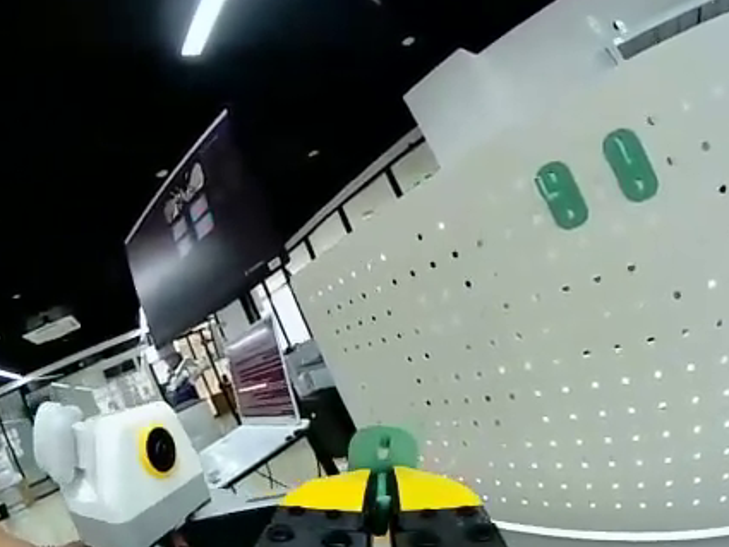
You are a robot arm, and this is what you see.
[request] Which is more close to camera, point 453,463 or point 186,345? Tell me briefly.
[reply] Looks like point 453,463.
[request] Checking: how far is point 623,141 from my camera right now? Tell me briefly.
[reply] The depth is 0.167 m.
[request] Which one is more distant from the lens: point 271,218 or point 225,88? Tell me briefly.
[reply] Point 225,88.
[request] Ranking point 426,441 and point 270,261 by distance from the camera, which comes out farther? Tell me briefly.
[reply] I'd go with point 270,261.
